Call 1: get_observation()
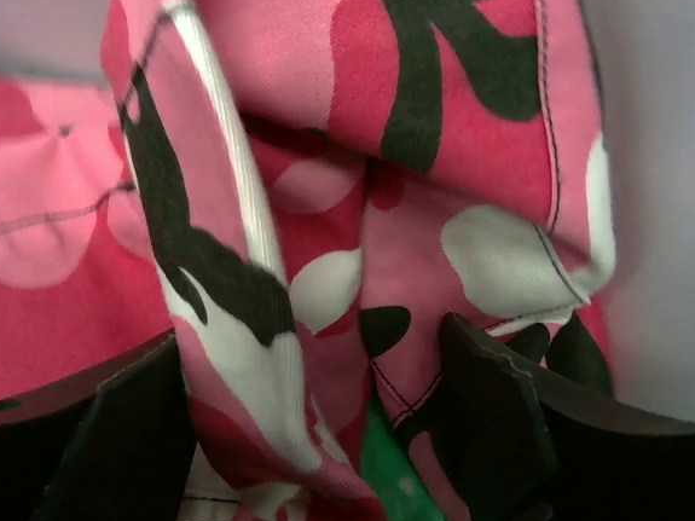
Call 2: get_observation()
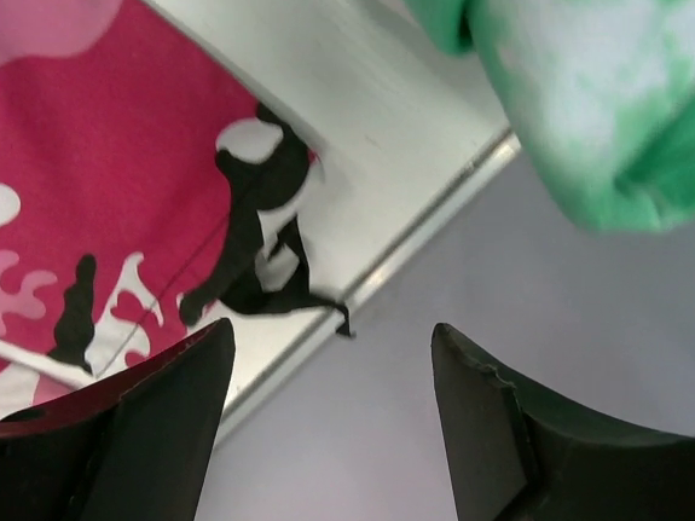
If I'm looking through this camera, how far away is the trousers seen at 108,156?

216 mm

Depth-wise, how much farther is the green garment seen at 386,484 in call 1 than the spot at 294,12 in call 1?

41 mm

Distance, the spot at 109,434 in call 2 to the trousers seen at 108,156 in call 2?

177 mm

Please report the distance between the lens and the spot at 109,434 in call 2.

72 mm

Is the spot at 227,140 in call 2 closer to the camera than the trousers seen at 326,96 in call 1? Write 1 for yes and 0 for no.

0

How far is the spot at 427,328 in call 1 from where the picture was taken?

140 mm

